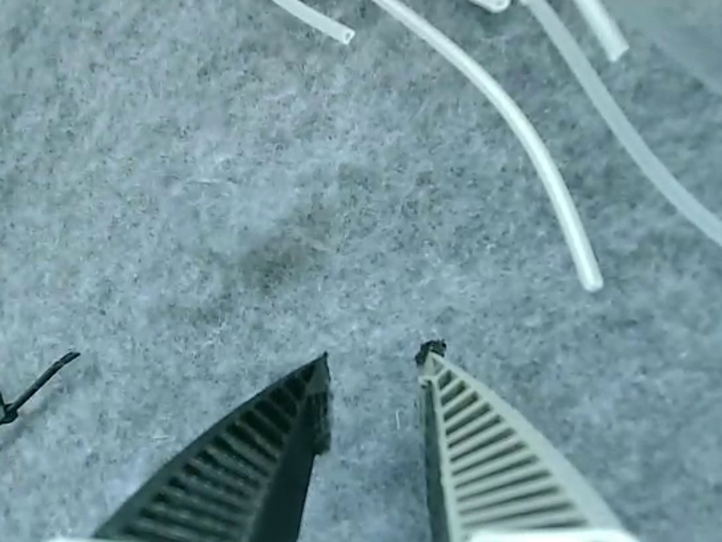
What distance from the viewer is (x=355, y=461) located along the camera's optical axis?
0.137 meters

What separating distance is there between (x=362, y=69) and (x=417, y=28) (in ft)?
0.048

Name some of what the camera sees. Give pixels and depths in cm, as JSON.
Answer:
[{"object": "dip tubes", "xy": [550, 191], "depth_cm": 12.0}]

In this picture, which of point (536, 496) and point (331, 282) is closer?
point (536, 496)

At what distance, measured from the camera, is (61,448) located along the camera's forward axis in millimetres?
169

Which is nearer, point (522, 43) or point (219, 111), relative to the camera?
point (522, 43)

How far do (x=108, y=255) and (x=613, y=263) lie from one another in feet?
0.411

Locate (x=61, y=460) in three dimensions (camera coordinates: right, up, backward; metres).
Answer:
(-0.085, -0.054, -0.169)

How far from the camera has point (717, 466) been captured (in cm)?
11.2

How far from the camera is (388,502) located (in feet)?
0.442

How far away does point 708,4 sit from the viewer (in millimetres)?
111

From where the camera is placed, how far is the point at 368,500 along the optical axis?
0.447 feet

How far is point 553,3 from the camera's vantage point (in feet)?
0.396

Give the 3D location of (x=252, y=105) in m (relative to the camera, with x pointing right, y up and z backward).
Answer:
(-0.026, 0.040, -0.146)

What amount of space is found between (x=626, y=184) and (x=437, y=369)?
51mm

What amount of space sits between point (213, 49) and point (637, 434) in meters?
0.128

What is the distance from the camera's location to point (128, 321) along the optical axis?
16.0cm

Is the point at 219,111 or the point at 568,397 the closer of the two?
the point at 568,397
